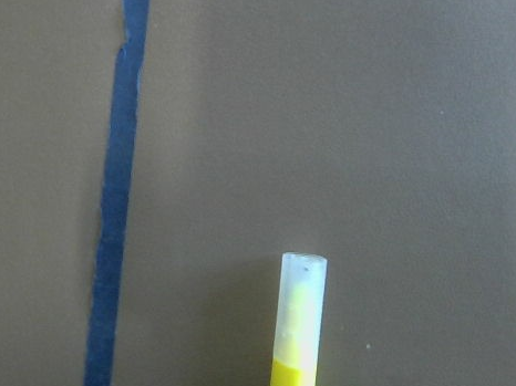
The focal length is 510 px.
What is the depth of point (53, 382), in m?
0.185
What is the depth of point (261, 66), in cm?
18.9
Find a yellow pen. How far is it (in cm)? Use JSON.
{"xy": [302, 280], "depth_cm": 17.5}
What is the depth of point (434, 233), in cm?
18.8
